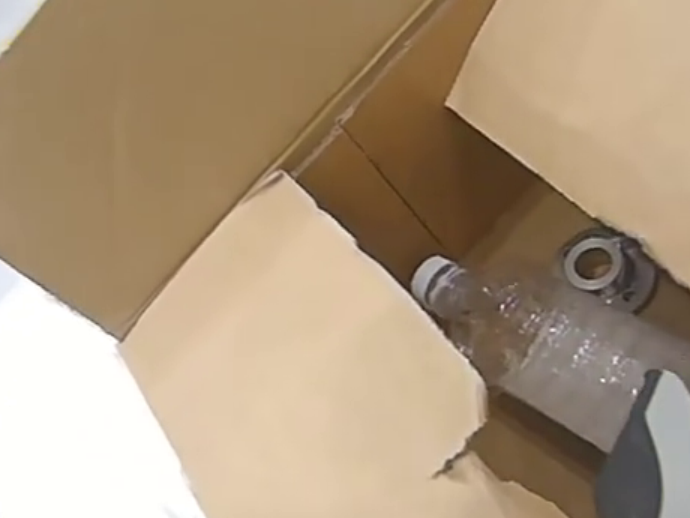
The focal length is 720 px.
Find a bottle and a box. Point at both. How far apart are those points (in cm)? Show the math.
Bottle: at (567, 352), depth ≈ 36.6 cm
Box: at (368, 33), depth ≈ 33.3 cm
Difference across the image ≈ 18.3 cm
Depth difference = 36.6 - 33.3 = 3.3 cm
Straight-line distance = sqrt(difference across the image^2 + depth difference^2) = sqrt(18.3^2 + 3.3^2) = 18.6 cm
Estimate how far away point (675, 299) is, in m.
0.368
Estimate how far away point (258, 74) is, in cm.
32.8
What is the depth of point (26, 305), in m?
0.682
